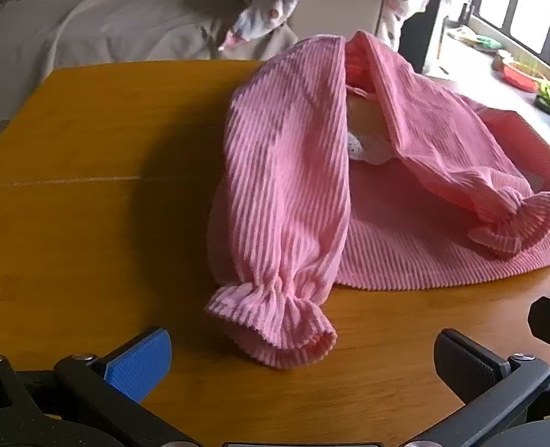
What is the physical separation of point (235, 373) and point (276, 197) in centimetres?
9.7

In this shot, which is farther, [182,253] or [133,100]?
[133,100]

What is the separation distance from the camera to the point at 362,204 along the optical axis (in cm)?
28.7

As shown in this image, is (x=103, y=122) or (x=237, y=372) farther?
(x=103, y=122)

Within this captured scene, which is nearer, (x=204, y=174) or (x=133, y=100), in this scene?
(x=204, y=174)

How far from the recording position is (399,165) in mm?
317

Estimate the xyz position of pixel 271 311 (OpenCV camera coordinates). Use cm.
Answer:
(-0.2, 3.9, 18.2)

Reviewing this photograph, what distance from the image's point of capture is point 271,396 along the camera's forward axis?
0.187m

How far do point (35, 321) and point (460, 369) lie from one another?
21.4 centimetres

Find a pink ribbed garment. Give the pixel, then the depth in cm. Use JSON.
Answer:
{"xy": [299, 175], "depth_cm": 25.7}

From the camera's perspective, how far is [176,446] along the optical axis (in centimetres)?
6.4

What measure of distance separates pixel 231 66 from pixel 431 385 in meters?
0.440

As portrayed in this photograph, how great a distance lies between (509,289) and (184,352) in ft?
0.710

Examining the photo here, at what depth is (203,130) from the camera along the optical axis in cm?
37.0

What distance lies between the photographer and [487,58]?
263.5 centimetres

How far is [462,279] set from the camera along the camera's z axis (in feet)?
0.819

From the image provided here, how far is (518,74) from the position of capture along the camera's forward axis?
2.161m

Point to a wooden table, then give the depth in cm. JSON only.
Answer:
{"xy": [78, 220], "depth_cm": 26.7}

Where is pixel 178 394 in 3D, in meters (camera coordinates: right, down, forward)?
(-0.047, 0.082, 0.184)
